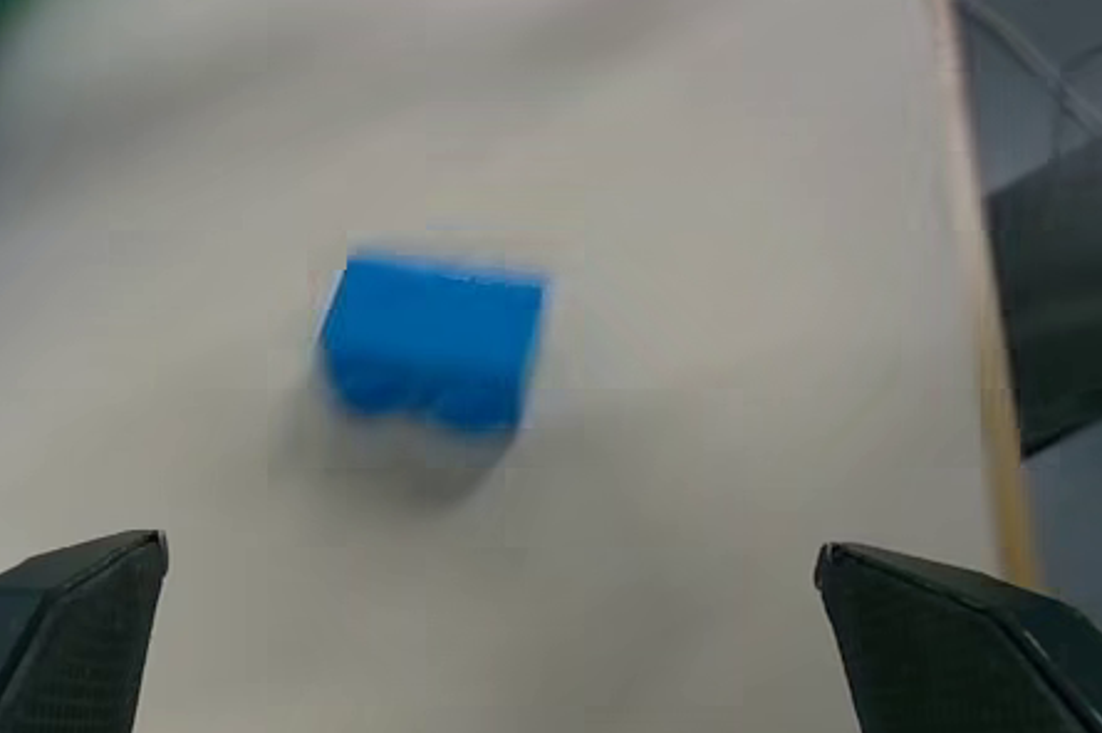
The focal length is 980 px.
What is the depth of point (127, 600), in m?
0.087
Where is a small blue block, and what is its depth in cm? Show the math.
Position in the image: (429, 340)
Endpoints: (322, 329), (531, 359)
Size in the image = √((531 - 322)² + (359 - 329)²) = 211 px
Real size ≈ 3.4 cm
Distance from the camera = focal length · real size / size in the image = 980 · 3.4 / 211 = 15.8 cm
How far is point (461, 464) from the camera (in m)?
0.159
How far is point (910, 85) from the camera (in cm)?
18.9
